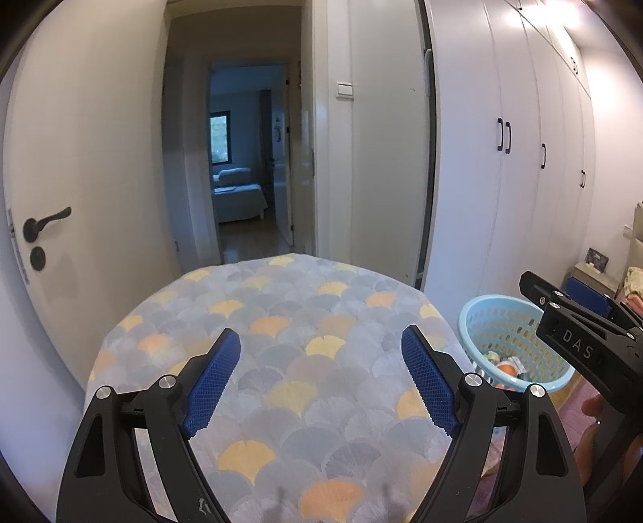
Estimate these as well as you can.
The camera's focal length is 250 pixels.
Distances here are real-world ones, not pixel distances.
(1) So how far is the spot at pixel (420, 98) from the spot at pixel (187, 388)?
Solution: about 79.4 centimetres
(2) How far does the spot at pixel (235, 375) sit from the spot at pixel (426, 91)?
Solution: about 79.2 centimetres
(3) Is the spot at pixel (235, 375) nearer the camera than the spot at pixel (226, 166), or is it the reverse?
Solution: the spot at pixel (235, 375)
